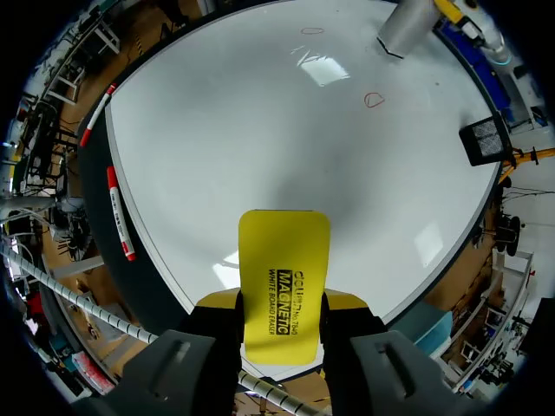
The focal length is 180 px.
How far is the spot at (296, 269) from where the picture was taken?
9.0 cm

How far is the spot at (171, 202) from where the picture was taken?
18.5 cm

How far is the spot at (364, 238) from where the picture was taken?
19.0 cm

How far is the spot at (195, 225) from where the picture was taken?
18.6 cm

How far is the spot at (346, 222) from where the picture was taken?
18.9 cm

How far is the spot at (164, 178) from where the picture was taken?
18.5 cm

